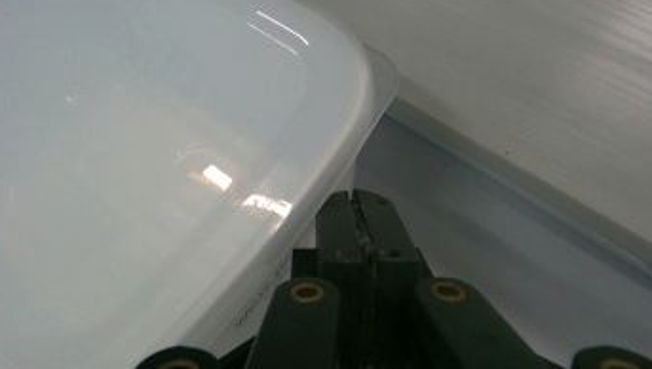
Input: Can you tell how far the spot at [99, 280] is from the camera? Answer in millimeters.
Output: Close to 126 mm.
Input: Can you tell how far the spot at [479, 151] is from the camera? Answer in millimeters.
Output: Close to 144 mm.
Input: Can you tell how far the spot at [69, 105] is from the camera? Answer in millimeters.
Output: Close to 163 mm.
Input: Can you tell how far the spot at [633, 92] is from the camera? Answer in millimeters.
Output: Close to 149 mm.
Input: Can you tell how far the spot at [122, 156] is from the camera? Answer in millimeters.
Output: Close to 151 mm.
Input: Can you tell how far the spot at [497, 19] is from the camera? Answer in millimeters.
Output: Close to 167 mm.
